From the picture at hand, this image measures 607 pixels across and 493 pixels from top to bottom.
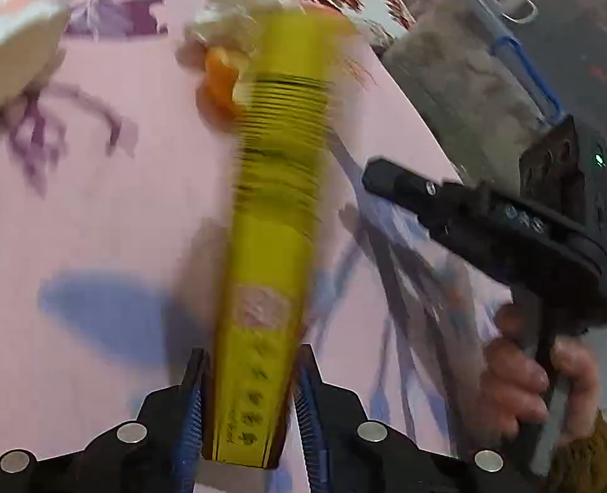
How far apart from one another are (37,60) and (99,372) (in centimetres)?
14.8

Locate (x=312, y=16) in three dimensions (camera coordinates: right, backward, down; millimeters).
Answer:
(4, -94, -63)

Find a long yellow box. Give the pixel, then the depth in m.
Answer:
(272, 235), 0.094 m

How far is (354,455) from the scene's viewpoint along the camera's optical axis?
2.76 inches

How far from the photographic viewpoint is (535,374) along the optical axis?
0.609 feet

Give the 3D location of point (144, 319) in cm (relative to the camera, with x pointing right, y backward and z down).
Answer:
(-6.2, -14.3, 2.9)

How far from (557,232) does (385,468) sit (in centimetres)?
16.2

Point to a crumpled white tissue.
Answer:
[223, 20]

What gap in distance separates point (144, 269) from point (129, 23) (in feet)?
0.622

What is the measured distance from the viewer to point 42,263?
0.123m

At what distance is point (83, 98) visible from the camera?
6.63 inches

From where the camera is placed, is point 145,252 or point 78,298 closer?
point 78,298

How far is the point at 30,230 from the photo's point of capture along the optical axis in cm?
12.5

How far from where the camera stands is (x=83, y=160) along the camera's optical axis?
15.4 cm

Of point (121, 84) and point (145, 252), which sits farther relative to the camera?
point (121, 84)

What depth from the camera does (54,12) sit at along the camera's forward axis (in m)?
0.128

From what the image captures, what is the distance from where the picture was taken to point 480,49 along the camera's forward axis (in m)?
0.557

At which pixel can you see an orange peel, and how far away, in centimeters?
[220, 87], 21.9 centimeters

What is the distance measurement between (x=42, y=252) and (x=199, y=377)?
0.084 m

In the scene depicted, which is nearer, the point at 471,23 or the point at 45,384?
the point at 45,384
